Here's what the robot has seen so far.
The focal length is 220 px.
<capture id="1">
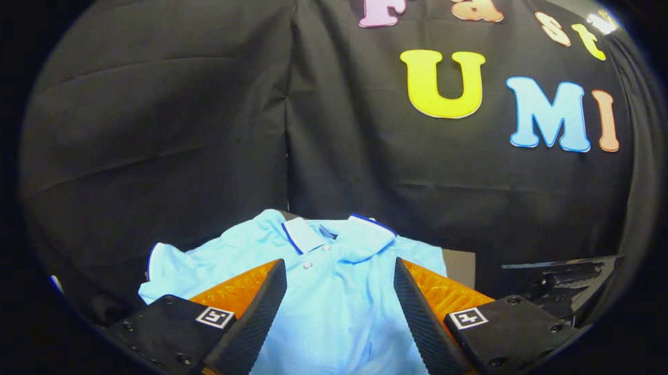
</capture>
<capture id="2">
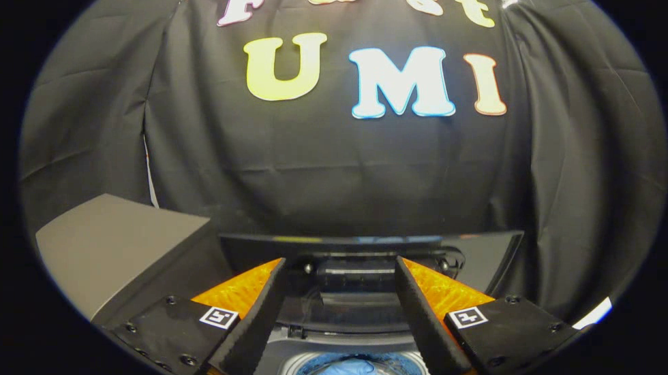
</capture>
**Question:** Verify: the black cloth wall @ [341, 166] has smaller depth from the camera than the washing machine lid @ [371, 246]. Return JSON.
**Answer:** {"estimate": false}

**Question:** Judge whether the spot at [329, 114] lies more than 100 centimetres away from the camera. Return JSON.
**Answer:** {"estimate": false}

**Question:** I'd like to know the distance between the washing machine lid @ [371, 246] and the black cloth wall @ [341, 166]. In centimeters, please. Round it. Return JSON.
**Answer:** {"estimate_cm": 57}

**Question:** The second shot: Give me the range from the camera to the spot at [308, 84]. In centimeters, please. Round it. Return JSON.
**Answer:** {"estimate_cm": 70}

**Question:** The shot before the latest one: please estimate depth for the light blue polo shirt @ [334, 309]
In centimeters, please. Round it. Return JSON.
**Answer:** {"estimate_cm": 19}

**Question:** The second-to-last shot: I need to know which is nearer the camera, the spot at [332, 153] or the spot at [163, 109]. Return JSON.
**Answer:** {"estimate": "spot at [163, 109]"}

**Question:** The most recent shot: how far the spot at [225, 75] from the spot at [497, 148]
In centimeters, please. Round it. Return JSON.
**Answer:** {"estimate_cm": 110}

